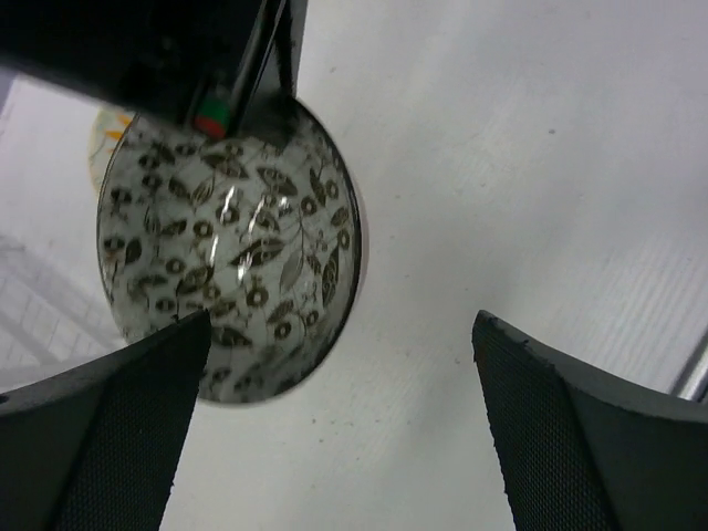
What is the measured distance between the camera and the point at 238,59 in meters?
0.081

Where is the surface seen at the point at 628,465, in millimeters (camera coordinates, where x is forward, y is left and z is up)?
(67, -42, -31)

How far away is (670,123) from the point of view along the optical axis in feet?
0.857

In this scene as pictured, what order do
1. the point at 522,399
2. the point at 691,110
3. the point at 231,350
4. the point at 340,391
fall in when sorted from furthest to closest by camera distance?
the point at 340,391 → the point at 691,110 → the point at 231,350 → the point at 522,399

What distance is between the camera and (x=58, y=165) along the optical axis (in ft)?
1.498

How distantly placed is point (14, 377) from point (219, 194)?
21.2 centimetres

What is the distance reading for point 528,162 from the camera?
29.0 cm

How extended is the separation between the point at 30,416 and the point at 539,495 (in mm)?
100

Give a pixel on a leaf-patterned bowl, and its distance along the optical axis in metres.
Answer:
(227, 254), 0.196 metres

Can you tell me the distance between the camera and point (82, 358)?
42.9 cm

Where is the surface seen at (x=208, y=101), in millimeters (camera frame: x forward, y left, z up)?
(83, 30, 33)

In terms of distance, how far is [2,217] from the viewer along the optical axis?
0.485m

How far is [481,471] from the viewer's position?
0.952ft

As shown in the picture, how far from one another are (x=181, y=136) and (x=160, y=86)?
0.097 m

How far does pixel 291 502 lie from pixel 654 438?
1.100 feet

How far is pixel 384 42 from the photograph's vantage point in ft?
1.086

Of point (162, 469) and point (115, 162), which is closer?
point (162, 469)

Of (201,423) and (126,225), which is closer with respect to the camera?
(126,225)
